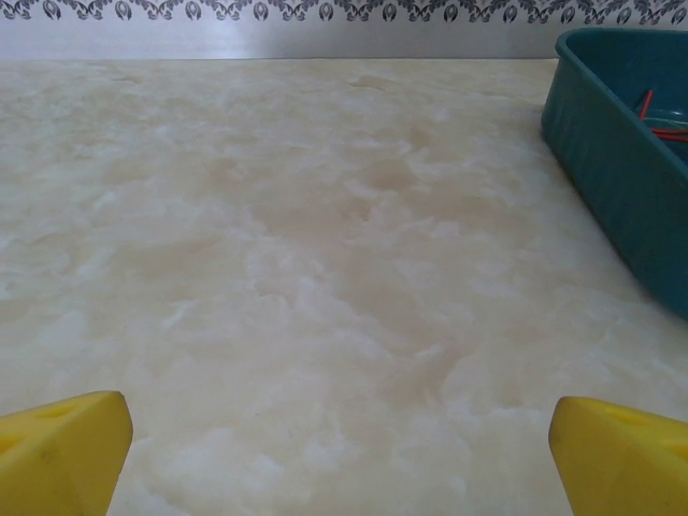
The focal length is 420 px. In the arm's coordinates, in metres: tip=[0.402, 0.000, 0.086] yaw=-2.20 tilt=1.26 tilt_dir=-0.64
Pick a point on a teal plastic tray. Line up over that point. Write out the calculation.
Teal plastic tray: at (629, 174)
Where the gripper would land: (326, 513)
Offset right in the image ≈ 0.150 m
Offset up in the image ≈ 0.145 m
Image right, in the arm's axes = (cos(yaw), sin(yaw)) = (cos(-2.20), sin(-2.20)) = (-0.589, -0.808)
Image up, in the arm's axes = (-sin(yaw), cos(yaw)) = (0.808, -0.589)
Move = offset right × image right + offset up × image up = 0.150 × (-0.589, -0.808) + 0.145 × (0.808, -0.589) = (0.029, -0.207) m
New position = tip + move = (0.402, 0.000) + (0.029, -0.207) = (0.431, -0.207) m
Distance to move = √(0.029² + (-0.207)²) = 0.209 m
Lined up before the move (within 0.02 m)? 0.209 ≥ 0.02, so no
